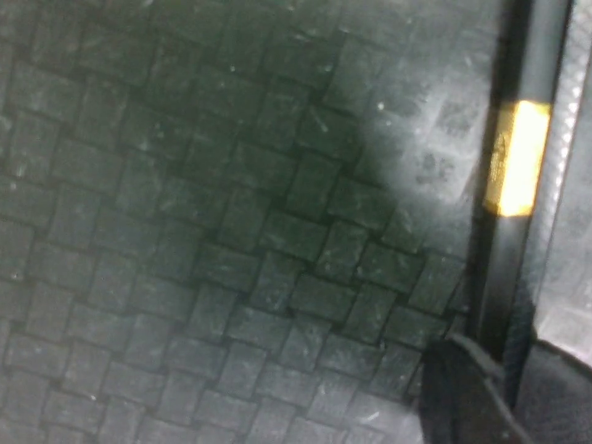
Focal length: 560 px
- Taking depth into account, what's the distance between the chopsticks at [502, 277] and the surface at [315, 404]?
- About 2.0 in.
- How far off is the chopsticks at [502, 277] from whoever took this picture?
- About 4.5 in.
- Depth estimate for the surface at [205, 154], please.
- About 4.3 in.
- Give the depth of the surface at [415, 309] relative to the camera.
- About 4.8 in.
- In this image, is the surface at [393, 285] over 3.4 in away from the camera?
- Yes.
